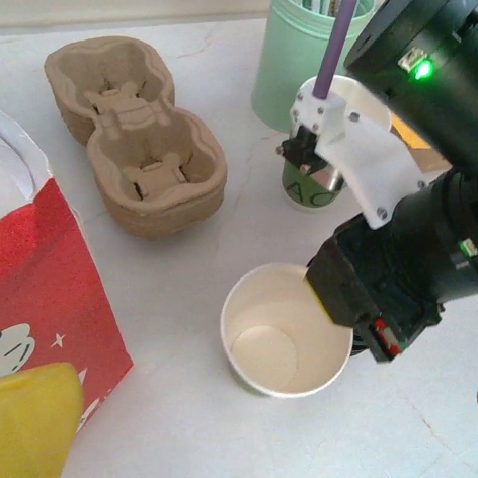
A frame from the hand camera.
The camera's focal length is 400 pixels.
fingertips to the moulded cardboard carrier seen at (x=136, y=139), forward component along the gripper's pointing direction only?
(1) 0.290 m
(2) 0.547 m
(1) 0.290 m

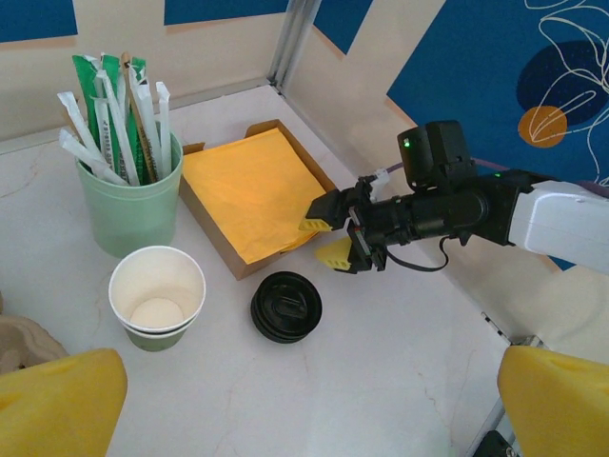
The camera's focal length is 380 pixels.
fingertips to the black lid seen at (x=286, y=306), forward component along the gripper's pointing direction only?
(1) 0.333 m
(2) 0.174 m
(1) 0.333 m

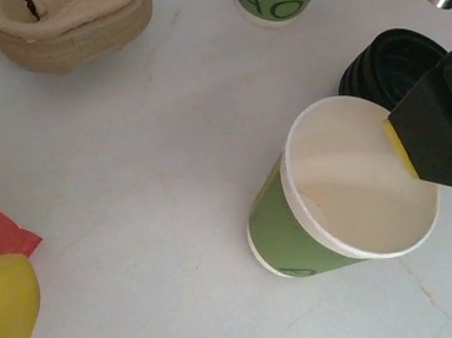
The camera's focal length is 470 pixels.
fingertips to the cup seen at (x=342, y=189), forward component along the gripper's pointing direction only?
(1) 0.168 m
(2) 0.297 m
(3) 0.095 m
(1) 0.168 m

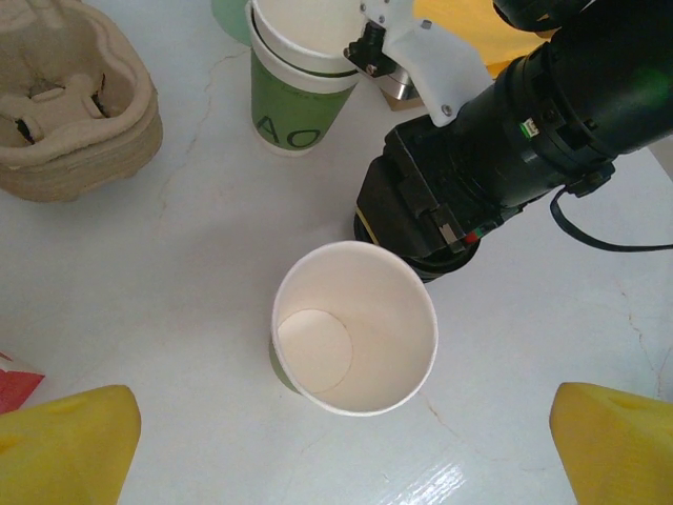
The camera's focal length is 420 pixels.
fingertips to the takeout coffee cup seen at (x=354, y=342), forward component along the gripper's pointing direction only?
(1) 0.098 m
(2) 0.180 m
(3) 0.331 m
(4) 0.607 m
(2) 0.180 m

